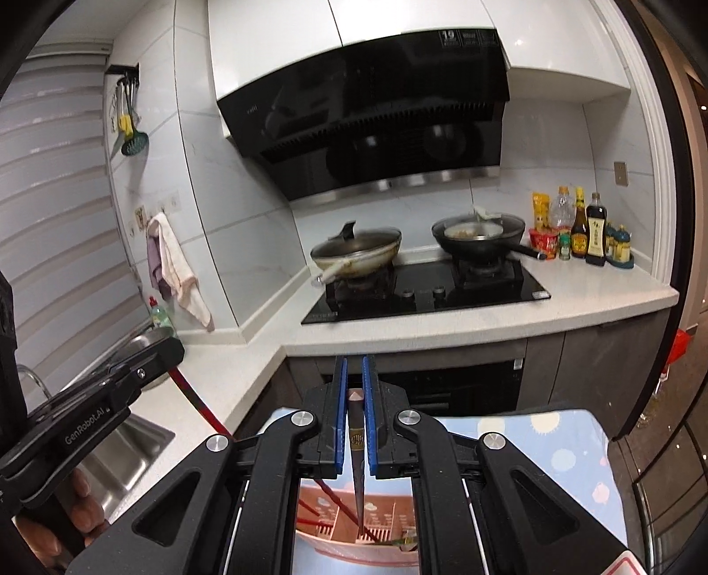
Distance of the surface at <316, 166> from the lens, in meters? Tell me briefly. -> Relative to the camera, the surface at <316, 166> sits at a depth of 0.955 meters.
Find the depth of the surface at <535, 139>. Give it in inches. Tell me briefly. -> The camera sees the surface at <535, 139> at a depth of 32.3 inches.
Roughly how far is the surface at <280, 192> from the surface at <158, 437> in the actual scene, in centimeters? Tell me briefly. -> Measured in 3D, the distance from the surface at <280, 192> to the surface at <158, 437> is 102.6 centimeters.
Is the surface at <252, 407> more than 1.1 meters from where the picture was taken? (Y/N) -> N
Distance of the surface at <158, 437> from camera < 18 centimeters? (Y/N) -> N
